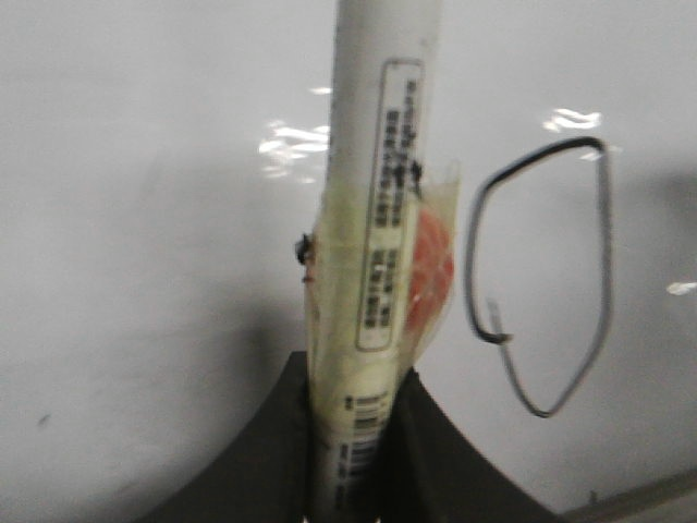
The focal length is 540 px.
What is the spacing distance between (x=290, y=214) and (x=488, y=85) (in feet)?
0.227

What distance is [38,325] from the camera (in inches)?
4.83

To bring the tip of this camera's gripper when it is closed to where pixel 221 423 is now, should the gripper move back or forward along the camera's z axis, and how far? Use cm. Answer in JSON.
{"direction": "forward", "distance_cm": 2.6}

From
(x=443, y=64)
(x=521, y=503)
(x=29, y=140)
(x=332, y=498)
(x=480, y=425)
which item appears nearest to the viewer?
(x=521, y=503)

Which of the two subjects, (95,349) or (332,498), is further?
(95,349)

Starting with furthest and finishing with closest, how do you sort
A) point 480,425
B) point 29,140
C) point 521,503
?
1. point 480,425
2. point 29,140
3. point 521,503

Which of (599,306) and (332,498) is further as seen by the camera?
(599,306)

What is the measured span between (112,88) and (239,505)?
96 millimetres

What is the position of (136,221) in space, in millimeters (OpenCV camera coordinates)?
(-50, -4, 127)

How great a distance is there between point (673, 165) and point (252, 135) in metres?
0.146

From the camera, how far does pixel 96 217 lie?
12.3 cm

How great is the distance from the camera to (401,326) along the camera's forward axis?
9.1cm

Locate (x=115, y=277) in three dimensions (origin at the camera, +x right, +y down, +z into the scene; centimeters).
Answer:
(-5.5, 0.9, 12.7)

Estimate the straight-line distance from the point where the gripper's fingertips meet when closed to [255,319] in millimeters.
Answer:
36

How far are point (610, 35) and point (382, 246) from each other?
13.5 centimetres

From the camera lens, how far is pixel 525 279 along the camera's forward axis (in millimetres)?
172

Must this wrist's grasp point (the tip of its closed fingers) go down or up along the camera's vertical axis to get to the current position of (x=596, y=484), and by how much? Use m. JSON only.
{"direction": "down", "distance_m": 0.057}

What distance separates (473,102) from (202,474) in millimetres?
123

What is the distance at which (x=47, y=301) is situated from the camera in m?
0.122

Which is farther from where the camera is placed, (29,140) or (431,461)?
(29,140)

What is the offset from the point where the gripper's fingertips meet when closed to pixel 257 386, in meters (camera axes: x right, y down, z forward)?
(-0.024, 0.006, 0.028)

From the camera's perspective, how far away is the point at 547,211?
0.561 feet

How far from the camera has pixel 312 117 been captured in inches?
5.46

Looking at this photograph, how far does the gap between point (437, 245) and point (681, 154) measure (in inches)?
5.24

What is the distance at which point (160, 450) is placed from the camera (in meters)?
0.138

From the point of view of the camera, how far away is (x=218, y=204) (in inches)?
5.24

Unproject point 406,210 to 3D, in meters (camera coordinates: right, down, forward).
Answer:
(0.009, -0.004, 0.079)
